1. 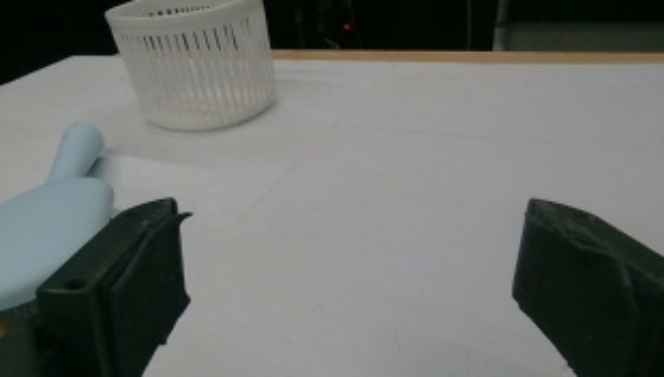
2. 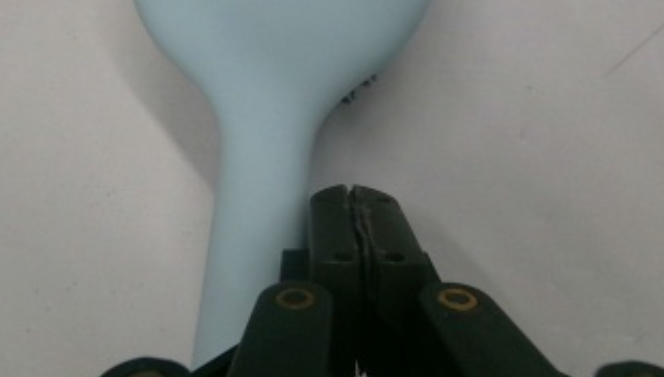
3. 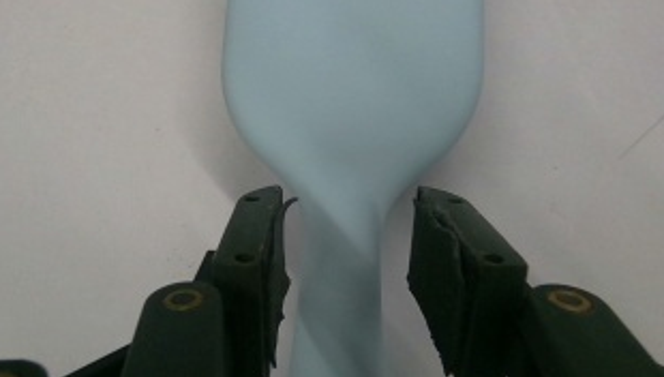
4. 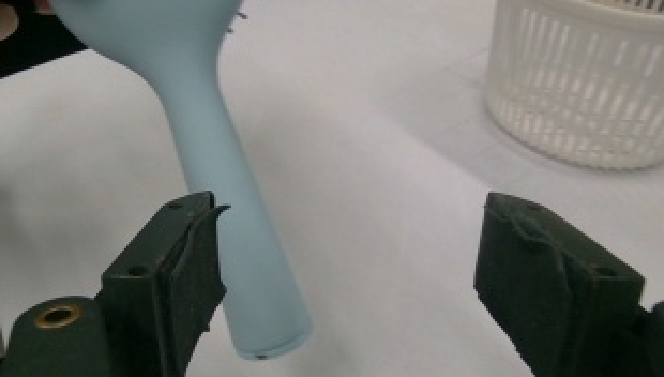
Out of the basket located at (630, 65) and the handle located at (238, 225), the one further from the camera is the basket.
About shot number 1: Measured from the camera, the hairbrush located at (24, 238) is 20 cm away.
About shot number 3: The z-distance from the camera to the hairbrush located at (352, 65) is 11 cm.
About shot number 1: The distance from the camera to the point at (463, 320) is 19 cm.
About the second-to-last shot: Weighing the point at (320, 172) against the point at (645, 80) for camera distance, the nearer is the point at (320, 172).
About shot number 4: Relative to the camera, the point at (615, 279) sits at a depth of 7 cm.
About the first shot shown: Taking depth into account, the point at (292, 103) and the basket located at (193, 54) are 10 cm apart.
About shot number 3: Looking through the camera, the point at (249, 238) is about 9 cm away.
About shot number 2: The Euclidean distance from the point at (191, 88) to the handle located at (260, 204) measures 6 cm.
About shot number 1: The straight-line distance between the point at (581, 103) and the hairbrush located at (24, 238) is 35 cm.
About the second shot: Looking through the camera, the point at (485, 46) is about 13 cm away.
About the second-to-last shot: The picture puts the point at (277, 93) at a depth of 11 cm.
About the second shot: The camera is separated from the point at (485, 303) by 7 cm.
